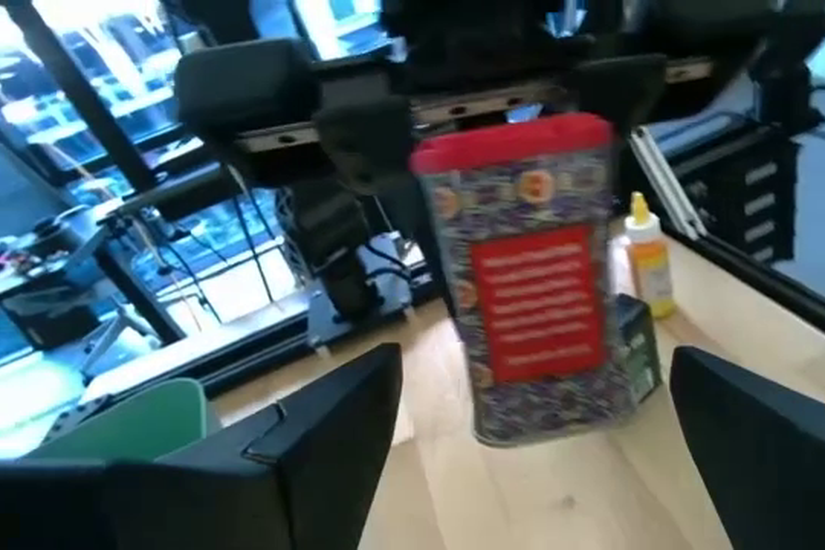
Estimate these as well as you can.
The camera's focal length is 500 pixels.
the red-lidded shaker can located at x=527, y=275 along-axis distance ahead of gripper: 1.7 centimeters
